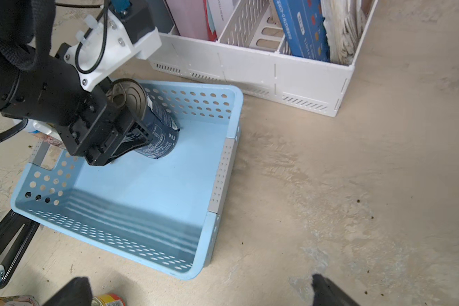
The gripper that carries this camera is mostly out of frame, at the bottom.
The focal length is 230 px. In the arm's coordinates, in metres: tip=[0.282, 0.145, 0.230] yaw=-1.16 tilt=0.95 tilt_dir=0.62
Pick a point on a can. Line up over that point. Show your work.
Can: at (162, 121)
Where the gripper would land: (249, 286)
Offset right in the picture ~ -0.101 m
Offset up in the picture ~ 0.198 m
Picture right, in the arm's axes = (cos(yaw), sin(yaw)) = (cos(-1.16), sin(-1.16)) = (0.399, -0.917)
Picture up, in the arm's axes = (-sin(yaw), cos(yaw)) = (0.917, 0.399)
Move = offset right * picture right + offset up * picture up = -0.101 * (0.399, -0.917) + 0.198 * (0.917, 0.399) = (0.141, 0.172) m
Target = tip + move = (0.282, 0.145) + (0.141, 0.172) = (0.423, 0.317) m
Length of the move = sqrt(0.141**2 + 0.172**2) = 0.222 m
Already lined up (within 0.02 m)? 0.222 >= 0.02, so no
